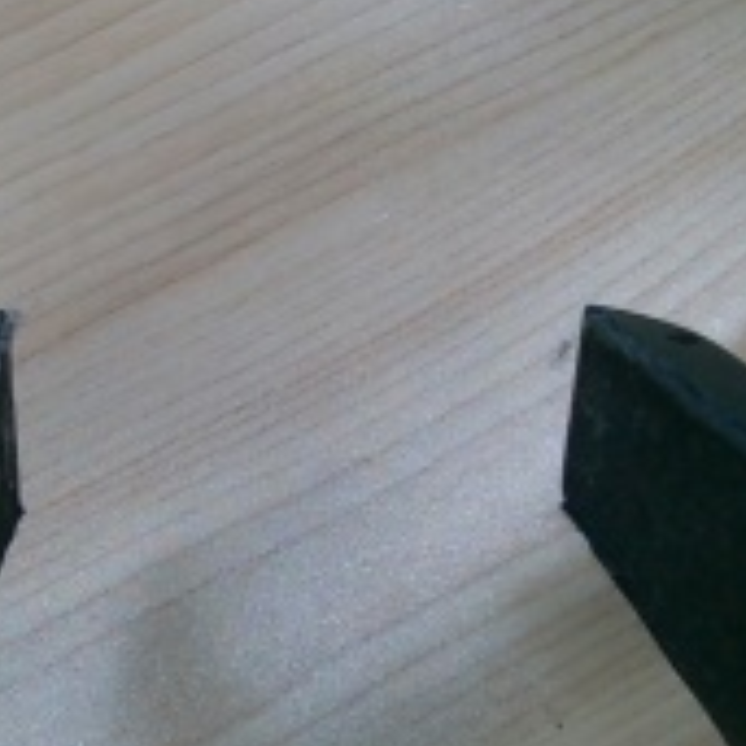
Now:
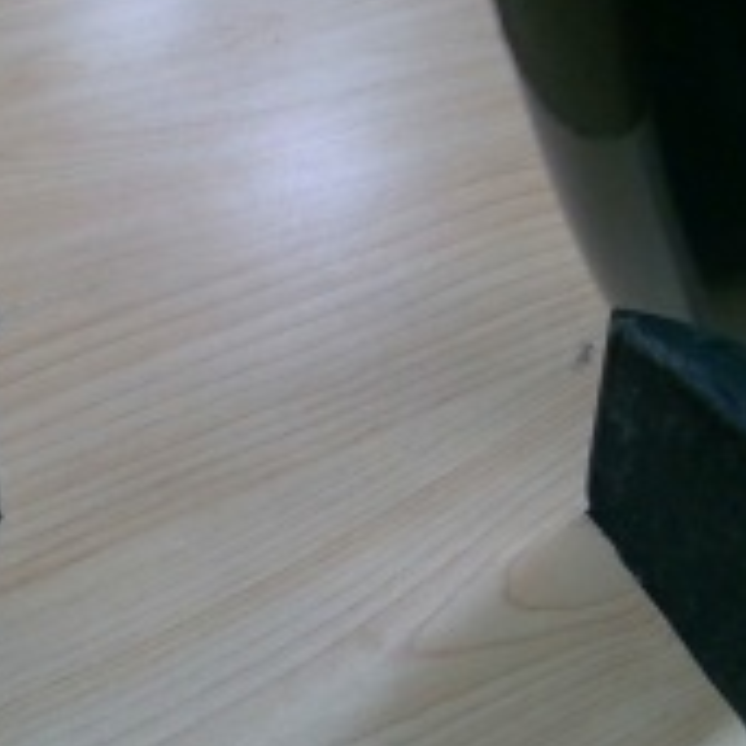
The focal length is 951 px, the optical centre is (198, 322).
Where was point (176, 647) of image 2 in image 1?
[391, 361]
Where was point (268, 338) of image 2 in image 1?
out of view
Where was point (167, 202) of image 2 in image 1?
out of view
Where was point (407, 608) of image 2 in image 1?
[737, 291]
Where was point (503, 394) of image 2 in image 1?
out of view
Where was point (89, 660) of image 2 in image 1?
[268, 384]
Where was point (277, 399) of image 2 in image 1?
[505, 6]
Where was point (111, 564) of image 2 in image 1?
[285, 253]
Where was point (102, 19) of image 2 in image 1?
out of view
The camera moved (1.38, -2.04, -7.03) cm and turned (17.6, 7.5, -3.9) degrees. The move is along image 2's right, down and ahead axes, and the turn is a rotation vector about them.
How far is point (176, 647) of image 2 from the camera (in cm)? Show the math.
Match in image 1: (391, 361)
Lens distortion: small
Without the rotation = (391, 361) rotated by (-17.6, -7.5, 3.9) degrees = (258, 674)
Parallax in x = 258 - 176 = 82 px
Pixels from centre = 258 - 198 = 60 px
Depth = (focal length * move right - pixels from centre * move ahead) / parallax = (951 * 1.38 - 60 * (-7.03)) / 82 = (1312.38 - (-421.8)) / 82 = 1734.18 / 82 = 21.1 cm
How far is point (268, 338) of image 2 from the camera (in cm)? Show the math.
Match in image 1: out of view, so can't triangulate
Estimated depth ≈ 28.6 cm
